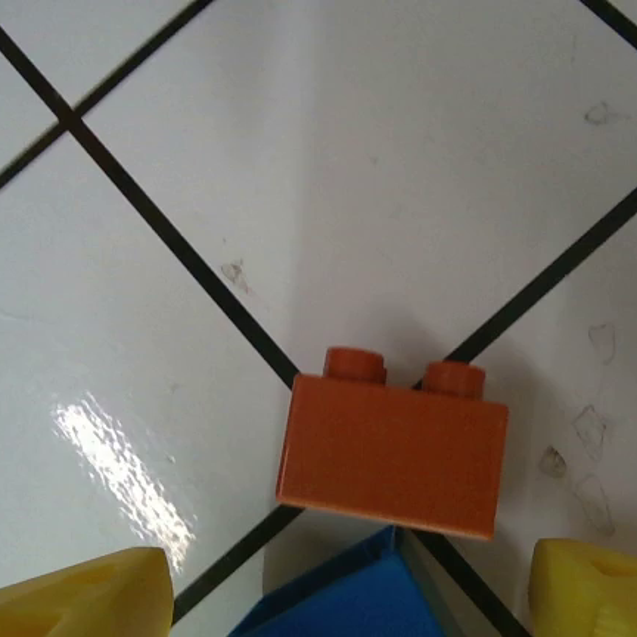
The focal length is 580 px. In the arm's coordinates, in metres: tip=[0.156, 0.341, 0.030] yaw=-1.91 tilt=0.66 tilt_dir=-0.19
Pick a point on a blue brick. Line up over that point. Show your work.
Blue brick: at (335, 636)
Going straight down, the gripper lands at: (347, 575)
Error right in the picture ≈ -0.001 m
Error up in the picture ≈ -0.007 m
Picture right, in the arm's axes = (cos(yaw), sin(yaw)) = (cos(-1.91), sin(-1.91)) = (-0.333, -0.943)
Picture up, in the arm's axes = (-sin(yaw), cos(yaw)) = (0.943, -0.333)
Move = error right × picture right + error up × picture up = -0.001 × (-0.333, -0.943) + (-0.007) × (0.943, -0.333) = (-0.006, 0.003) m
Target = tip + move = (0.156, 0.341) + (-0.006, 0.003) = (0.150, 0.344) m
Distance to move = √((-0.006)² + 0.003²) = 0.007 m
Already lined up (within 0.02 m)? 0.007 < 0.02, so yes
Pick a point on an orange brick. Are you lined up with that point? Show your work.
Orange brick: at (395, 450)
Going straight down, the gripper lands at: (347, 575)
Error right in the picture ≈ 0.009 m
Error up in the picture ≈ 0.019 m
Picture right, in the arm's axes = (cos(yaw), sin(yaw)) = (cos(-1.91), sin(-1.91)) = (-0.333, -0.943)
Picture up, in the arm's axes = (-sin(yaw), cos(yaw)) = (0.943, -0.333)
Move = error right × picture right + error up × picture up = 0.009 × (-0.333, -0.943) + 0.019 × (0.943, -0.333) = (0.015, -0.015) m
Target = tip + move = (0.156, 0.341) + (0.015, -0.015) = (0.171, 0.326) m
Distance to move = √(0.015² + (-0.015)²) = 0.021 m
Lined up (within 0.02 m)? 0.021 ≥ 0.02, so no
